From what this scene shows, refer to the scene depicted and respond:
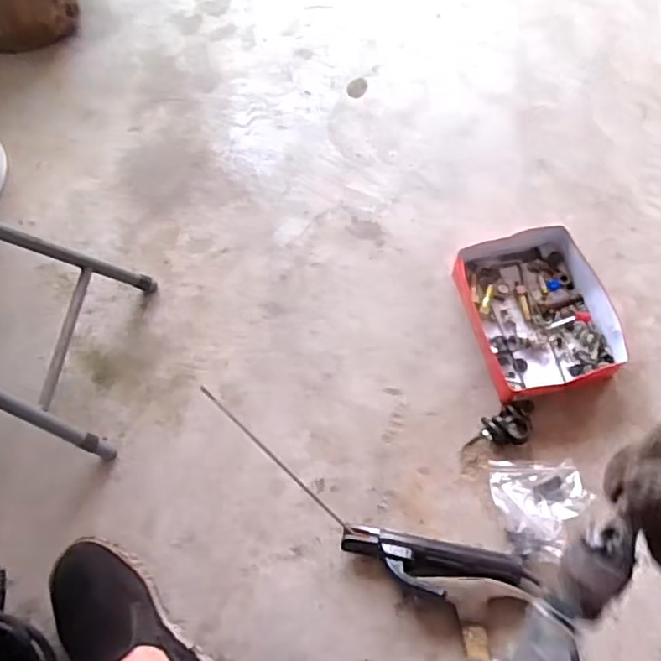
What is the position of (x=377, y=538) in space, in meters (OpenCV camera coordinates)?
(0.052, 0.225, 0.661)

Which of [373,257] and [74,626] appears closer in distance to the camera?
[74,626]

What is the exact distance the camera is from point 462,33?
0.999 m

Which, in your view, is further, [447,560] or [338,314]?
[338,314]

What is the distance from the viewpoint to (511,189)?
0.863 metres

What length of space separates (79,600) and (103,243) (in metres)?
0.472

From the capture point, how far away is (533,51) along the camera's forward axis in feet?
3.209

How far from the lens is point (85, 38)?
3.544ft

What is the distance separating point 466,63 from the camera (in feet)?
3.193

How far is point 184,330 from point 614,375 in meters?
0.554

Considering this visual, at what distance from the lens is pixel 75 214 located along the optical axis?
0.902m

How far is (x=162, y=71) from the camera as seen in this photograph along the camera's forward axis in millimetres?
1014

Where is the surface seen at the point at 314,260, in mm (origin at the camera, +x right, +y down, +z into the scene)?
(-21, -100, 846)

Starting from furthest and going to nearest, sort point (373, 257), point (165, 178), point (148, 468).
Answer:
point (165, 178) → point (373, 257) → point (148, 468)

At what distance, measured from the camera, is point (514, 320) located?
777mm

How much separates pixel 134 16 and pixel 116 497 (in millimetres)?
856

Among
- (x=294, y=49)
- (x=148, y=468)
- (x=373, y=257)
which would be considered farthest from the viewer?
(x=294, y=49)

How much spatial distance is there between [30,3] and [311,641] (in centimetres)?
105.4

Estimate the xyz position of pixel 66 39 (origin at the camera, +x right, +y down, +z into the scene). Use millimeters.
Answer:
(-475, -527, 1086)

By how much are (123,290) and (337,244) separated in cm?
30.1

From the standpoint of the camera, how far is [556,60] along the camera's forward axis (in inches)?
38.09

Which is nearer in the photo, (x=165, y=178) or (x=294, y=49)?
(x=165, y=178)

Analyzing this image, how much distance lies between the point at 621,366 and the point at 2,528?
765 millimetres
